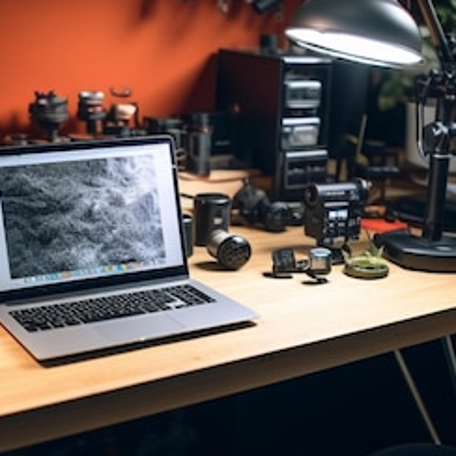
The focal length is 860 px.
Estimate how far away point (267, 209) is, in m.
2.209
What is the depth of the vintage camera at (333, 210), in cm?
201.8
